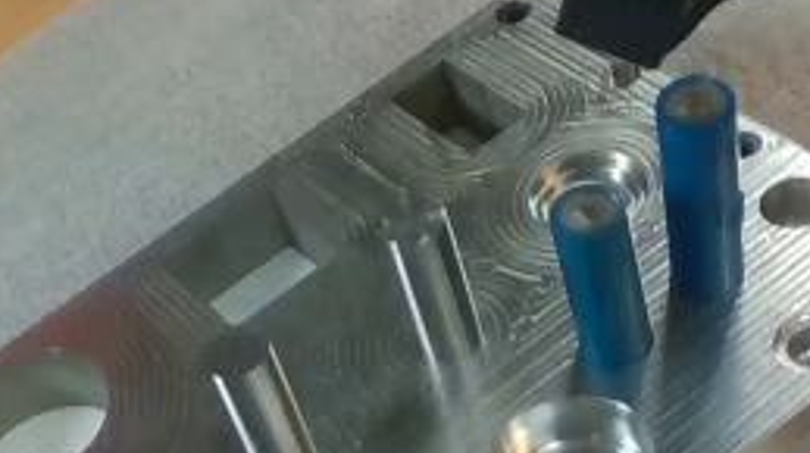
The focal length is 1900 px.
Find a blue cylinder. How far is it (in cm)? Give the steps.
Location: (692, 110)
Edges: (665, 194), (739, 189)
Span in pixels = √((739 − 665)² + (194 − 189)²) = 74 px
Actual span ≈ 1.7 cm
Depth = focal length × actual span / span in pixels = 1900 × 1.7 / 74 = 43.6 cm
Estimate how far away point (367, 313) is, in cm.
48.6
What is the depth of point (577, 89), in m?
0.52
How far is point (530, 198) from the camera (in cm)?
49.7
